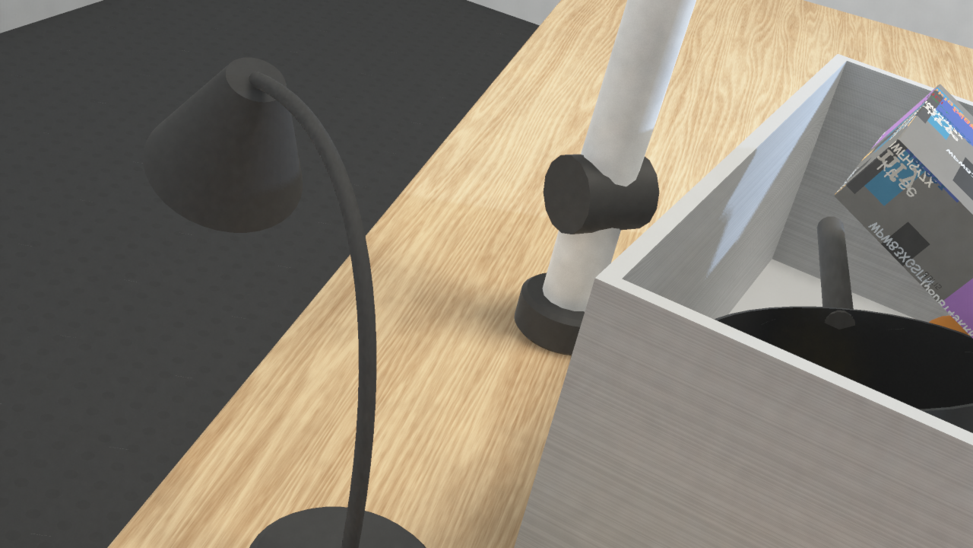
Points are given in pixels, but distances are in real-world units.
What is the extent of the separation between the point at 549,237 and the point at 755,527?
21.73 inches

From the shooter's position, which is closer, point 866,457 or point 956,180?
point 866,457

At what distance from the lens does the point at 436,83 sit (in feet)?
12.33

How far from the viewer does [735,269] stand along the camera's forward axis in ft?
3.58

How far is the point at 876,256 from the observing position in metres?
1.24

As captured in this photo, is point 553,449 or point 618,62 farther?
point 618,62

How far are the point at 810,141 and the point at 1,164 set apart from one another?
6.888ft

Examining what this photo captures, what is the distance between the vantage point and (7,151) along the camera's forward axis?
111.68 inches

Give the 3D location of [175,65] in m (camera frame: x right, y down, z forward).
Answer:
(-0.848, -0.570, 3.456)

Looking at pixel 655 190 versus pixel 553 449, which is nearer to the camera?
pixel 553 449

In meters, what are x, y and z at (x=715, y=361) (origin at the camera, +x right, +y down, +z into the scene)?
(0.125, 0.048, 0.690)

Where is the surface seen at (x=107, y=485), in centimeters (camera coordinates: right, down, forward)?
(-59.3, 33.1, 198.0)

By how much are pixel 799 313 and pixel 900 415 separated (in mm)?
253

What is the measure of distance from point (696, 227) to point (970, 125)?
9.43 inches

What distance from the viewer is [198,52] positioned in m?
3.56

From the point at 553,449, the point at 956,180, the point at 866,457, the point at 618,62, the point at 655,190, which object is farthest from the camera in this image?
the point at 655,190

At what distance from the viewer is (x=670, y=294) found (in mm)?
867

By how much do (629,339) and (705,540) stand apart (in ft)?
0.43

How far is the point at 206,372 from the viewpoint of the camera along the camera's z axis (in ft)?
7.51

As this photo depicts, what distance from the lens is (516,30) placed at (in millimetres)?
4342

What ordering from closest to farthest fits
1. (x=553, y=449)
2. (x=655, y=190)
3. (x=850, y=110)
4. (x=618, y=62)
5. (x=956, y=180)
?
1. (x=553, y=449)
2. (x=956, y=180)
3. (x=618, y=62)
4. (x=655, y=190)
5. (x=850, y=110)

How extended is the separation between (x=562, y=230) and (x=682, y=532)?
0.33 meters

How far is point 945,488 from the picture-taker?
65.5 cm
